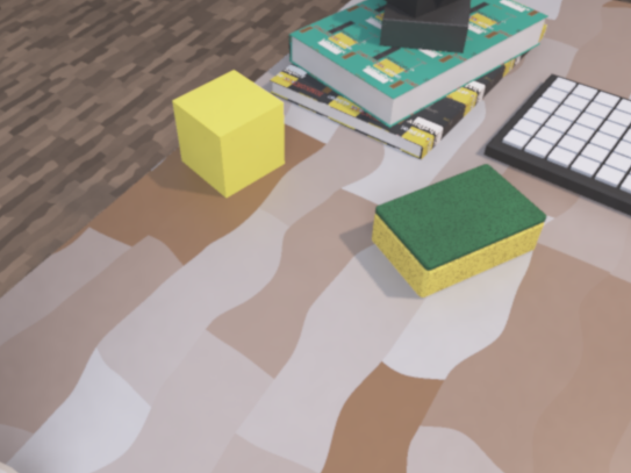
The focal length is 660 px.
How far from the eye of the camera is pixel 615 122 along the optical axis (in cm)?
59.4

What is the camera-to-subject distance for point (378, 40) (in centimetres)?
62.7

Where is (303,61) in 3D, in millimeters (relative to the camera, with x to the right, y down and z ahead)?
(-12, -170, 641)

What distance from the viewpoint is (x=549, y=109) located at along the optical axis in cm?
60.3

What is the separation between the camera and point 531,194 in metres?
0.55

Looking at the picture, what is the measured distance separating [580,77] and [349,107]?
9.14 inches

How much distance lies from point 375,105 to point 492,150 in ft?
0.34

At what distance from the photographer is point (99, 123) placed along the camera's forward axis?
1635 mm

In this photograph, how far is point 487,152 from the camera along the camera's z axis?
581 mm

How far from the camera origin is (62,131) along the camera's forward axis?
1610mm

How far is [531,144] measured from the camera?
570mm

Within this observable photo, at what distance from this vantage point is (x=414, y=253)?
0.46 metres

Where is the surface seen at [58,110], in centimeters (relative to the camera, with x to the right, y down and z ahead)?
(-67.2, -33.0, 166.9)

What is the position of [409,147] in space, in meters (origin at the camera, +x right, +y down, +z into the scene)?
(0.080, -0.077, 0.583)
